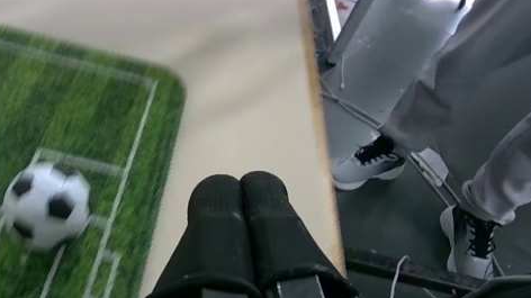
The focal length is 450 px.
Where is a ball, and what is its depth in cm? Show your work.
Location: (46, 214)
Edge pixels: (46, 163), (46, 250)
Apparent span = 250 - 163 = 87 px
True span ≈ 2.5 cm
Depth = focal length · true span / apparent span = 450 · 2.5 / 87 = 12.9 cm
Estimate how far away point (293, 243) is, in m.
0.072
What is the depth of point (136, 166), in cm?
15.7
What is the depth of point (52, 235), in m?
0.126
